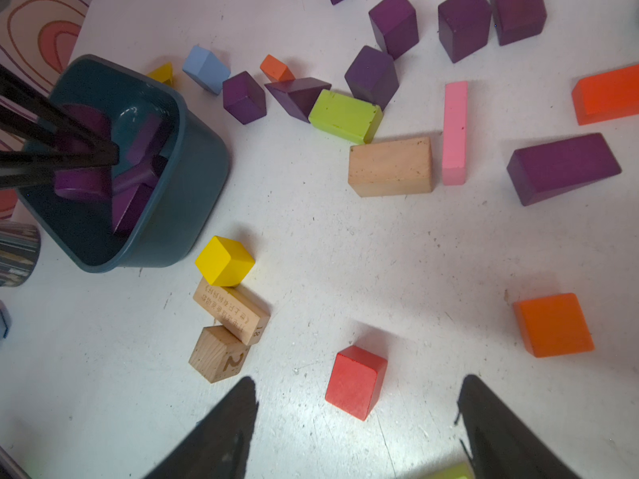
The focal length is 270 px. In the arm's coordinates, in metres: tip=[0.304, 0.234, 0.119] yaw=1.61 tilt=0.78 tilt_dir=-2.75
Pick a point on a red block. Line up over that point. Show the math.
Red block: pixel (358, 367)
Where the gripper would land: (406, 352)
Error right in the image ≈ -0.028 m
Error up in the image ≈ -0.008 m
Image right, in the arm's axes = (cos(yaw), sin(yaw)) = (cos(1.61), sin(1.61)) = (-0.039, 0.999)
Image up, in the arm's axes = (-sin(yaw), cos(yaw)) = (-0.999, -0.039)
Move = error right × image right + error up × image up = -0.028 × (-0.039, 0.999) + (-0.008) × (-0.999, -0.039) = (0.009, -0.028) m
New position = tip + move = (0.304, 0.234) + (0.009, -0.028) = (0.313, 0.206) m
Length of the move = √(0.009² + (-0.028)²) = 0.029 m
Lined up already (within 0.02 m)? 0.029 ≥ 0.02, so no
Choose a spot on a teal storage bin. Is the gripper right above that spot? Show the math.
Teal storage bin: pixel (99, 84)
Where the gripper would land: (406, 352)
Error right in the image ≈ -0.348 m
Error up in the image ≈ 0.271 m
Image right, in the arm's axes = (cos(yaw), sin(yaw)) = (cos(1.61), sin(1.61)) = (-0.039, 0.999)
Image up, in the arm's axes = (-sin(yaw), cos(yaw)) = (-0.999, -0.039)
Move = error right × image right + error up × image up = -0.348 × (-0.039, 0.999) + 0.271 × (-0.999, -0.039) = (-0.257, -0.358) m
New position = tip + move = (0.304, 0.234) + (-0.257, -0.358) = (0.047, -0.124) m
Length of the move = √((-0.257)² + (-0.358)²) = 0.441 m
Lined up (within 0.02 m)? 0.441 ≥ 0.02, so no
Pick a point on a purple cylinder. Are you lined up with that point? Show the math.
Purple cylinder: pixel (80, 184)
Where the gripper would land: (406, 352)
Error right in the image ≈ -0.236 m
Error up in the image ≈ 0.114 m
Image right, in the arm's axes = (cos(yaw), sin(yaw)) = (cos(1.61), sin(1.61)) = (-0.039, 0.999)
Image up, in the arm's axes = (-sin(yaw), cos(yaw)) = (-0.999, -0.039)
Move = error right × image right + error up × image up = -0.236 × (-0.039, 0.999) + 0.114 × (-0.999, -0.039) = (-0.105, -0.240) m
New position = tip + move = (0.304, 0.234) + (-0.105, -0.240) = (0.199, -0.006) m
Length of the move = √((-0.105)² + (-0.240)²) = 0.262 m
Lined up (within 0.02 m)? 0.262 ≥ 0.02, so no
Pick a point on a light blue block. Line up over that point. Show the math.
Light blue block: pixel (206, 69)
Where the gripper would land: (406, 352)
Error right in the image ≈ -0.205 m
Error up in the image ≈ 0.266 m
Image right, in the arm's axes = (cos(yaw), sin(yaw)) = (cos(1.61), sin(1.61)) = (-0.039, 0.999)
Image up, in the arm's axes = (-sin(yaw), cos(yaw)) = (-0.999, -0.039)
Move = error right × image right + error up × image up = -0.205 × (-0.039, 0.999) + 0.266 × (-0.999, -0.039) = (-0.258, -0.215) m
New position = tip + move = (0.304, 0.234) + (-0.258, -0.215) = (0.046, 0.019) m
Length of the move = √((-0.258)² + (-0.215)²) = 0.336 m
Lined up already (within 0.02 m)? 0.336 ≥ 0.02, so no
